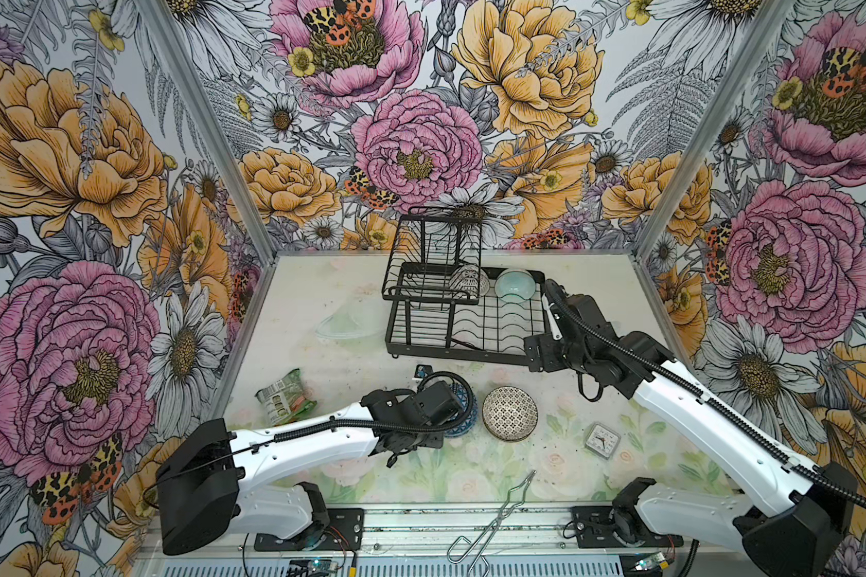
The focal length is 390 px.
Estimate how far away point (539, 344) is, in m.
0.700
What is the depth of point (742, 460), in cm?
42.9
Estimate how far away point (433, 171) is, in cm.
105.6
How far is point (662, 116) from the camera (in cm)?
95.0
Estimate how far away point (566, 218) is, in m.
1.187
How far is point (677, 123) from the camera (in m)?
0.959
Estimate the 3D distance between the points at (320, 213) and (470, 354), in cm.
62.2
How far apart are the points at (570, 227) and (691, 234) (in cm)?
32.1
